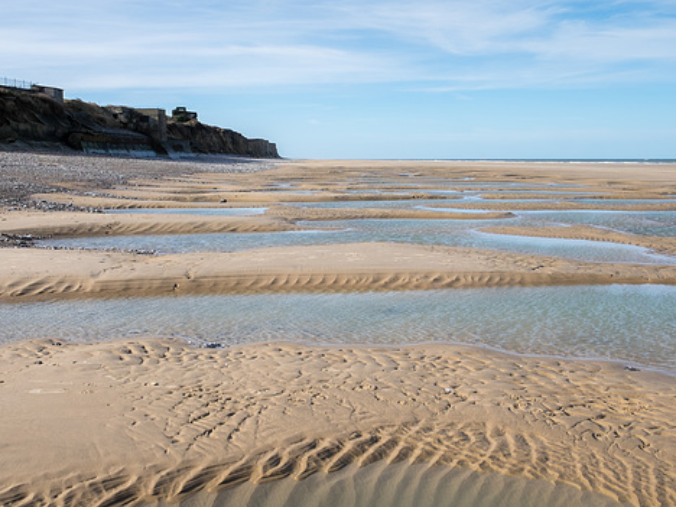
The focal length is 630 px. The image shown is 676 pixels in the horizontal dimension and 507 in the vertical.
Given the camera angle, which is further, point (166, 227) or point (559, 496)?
point (166, 227)

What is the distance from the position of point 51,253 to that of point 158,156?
5648 centimetres

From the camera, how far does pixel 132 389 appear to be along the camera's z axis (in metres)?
5.05

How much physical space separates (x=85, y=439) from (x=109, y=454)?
26 cm

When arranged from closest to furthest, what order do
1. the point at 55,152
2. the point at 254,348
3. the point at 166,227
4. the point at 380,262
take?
the point at 254,348 → the point at 380,262 → the point at 166,227 → the point at 55,152

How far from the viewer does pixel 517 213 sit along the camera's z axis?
68.0ft

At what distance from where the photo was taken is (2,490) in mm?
3488

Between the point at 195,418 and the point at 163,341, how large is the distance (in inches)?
88.0

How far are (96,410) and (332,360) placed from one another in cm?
234

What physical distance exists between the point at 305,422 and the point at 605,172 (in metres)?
57.6

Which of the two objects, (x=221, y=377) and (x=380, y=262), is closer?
(x=221, y=377)

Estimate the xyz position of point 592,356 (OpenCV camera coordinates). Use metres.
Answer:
(2.65, 1.07, 6.73)

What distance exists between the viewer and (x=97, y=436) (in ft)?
13.6

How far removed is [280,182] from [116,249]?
76.7ft

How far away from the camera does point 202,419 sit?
453 cm

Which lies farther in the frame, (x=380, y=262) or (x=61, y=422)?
(x=380, y=262)

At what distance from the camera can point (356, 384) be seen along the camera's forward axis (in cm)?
540

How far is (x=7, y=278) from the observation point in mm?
8834

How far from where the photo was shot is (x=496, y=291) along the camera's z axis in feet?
31.7

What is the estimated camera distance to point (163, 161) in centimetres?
5654

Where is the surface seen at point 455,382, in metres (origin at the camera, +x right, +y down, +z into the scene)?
(1.03, 1.13, 5.61)

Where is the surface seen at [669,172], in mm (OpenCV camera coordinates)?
(28153, -6899, 55329)

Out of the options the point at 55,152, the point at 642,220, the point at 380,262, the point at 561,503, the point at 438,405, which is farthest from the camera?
the point at 55,152
